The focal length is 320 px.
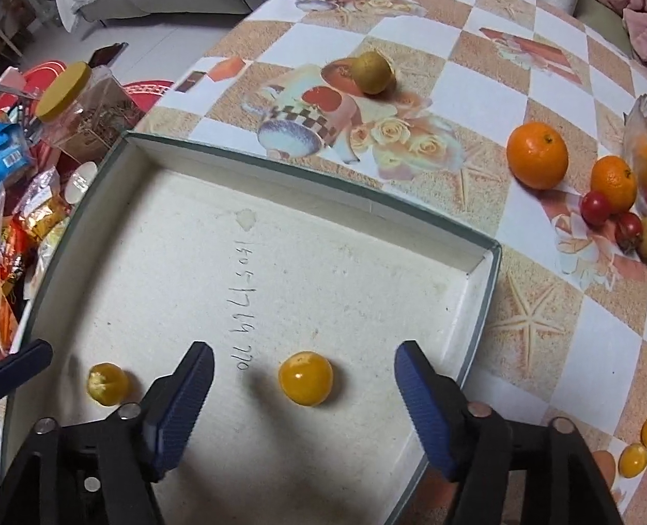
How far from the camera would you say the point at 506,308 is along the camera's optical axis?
0.138 m

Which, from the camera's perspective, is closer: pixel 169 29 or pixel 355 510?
pixel 355 510

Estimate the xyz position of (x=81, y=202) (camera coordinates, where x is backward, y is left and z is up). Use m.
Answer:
(-0.143, 0.139, 0.036)

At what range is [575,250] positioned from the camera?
14.1 cm

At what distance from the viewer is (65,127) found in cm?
30.7

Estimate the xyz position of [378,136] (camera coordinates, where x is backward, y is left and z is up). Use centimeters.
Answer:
(-17.5, -3.3, 7.4)

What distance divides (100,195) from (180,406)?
5.54 inches

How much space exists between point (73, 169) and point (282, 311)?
1.902 ft

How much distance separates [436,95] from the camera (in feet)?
0.593

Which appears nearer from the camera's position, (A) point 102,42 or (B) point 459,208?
(B) point 459,208

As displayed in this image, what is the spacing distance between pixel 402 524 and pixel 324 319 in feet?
0.369

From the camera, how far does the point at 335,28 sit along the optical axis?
0.697 feet

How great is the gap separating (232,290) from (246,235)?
2.9cm

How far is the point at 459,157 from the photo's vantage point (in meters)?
0.165

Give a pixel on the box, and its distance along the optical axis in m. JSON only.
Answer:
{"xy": [311, 275], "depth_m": 0.149}

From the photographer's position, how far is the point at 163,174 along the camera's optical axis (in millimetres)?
179

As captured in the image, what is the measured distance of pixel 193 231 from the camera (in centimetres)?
16.3

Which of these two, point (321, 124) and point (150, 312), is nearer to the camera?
point (150, 312)
